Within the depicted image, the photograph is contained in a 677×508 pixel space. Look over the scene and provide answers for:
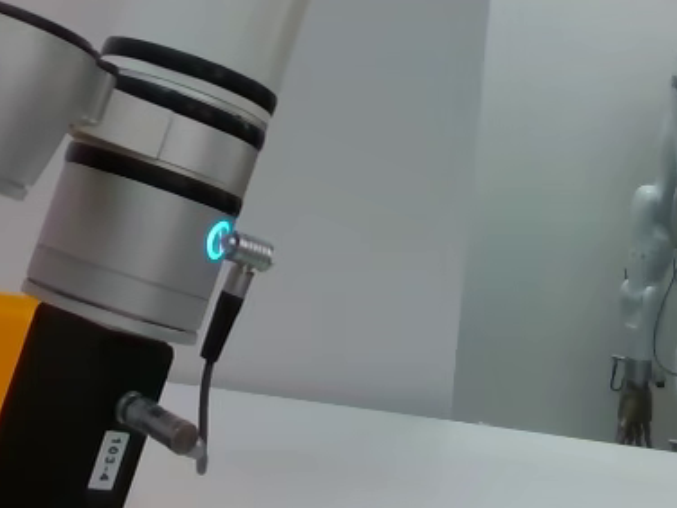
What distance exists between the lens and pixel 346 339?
830mm

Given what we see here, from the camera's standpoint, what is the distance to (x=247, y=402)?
0.799 metres

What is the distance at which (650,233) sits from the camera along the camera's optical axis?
85.19 inches

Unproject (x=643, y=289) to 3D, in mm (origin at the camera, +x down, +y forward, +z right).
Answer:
(66, 2142, 584)

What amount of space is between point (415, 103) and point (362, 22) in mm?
71

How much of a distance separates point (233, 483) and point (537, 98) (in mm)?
1773

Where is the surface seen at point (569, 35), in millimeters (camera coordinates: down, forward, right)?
(-449, 2258, 473)

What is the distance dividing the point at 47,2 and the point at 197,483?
15.94 inches

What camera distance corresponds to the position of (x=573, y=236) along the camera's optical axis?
90.94 inches

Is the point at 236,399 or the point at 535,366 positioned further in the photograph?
the point at 535,366

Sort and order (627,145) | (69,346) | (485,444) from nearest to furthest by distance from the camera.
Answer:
1. (69,346)
2. (485,444)
3. (627,145)

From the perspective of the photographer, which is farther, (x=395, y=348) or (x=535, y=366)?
(x=535, y=366)

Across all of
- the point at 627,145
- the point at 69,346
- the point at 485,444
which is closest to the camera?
the point at 69,346

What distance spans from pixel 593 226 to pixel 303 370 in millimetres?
1572

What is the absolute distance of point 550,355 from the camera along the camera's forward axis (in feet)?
7.707

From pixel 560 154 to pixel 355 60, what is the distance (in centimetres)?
155.2

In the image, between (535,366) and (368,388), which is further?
(535,366)

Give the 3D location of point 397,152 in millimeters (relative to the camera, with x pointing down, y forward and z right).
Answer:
(-76, 812, 43)

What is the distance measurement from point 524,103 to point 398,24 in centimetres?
153.5

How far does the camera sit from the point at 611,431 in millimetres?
2347

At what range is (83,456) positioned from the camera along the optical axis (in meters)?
0.337

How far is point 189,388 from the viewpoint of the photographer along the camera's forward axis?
0.826 meters

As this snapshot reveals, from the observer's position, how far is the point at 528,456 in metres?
0.734
